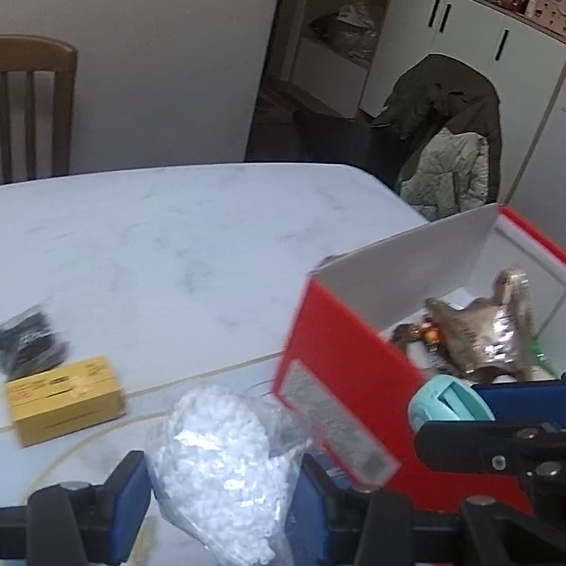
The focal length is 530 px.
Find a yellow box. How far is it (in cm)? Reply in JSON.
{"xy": [78, 395], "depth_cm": 31.4}
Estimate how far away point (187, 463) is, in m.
0.140
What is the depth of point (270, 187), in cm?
59.4
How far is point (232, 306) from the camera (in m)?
0.440
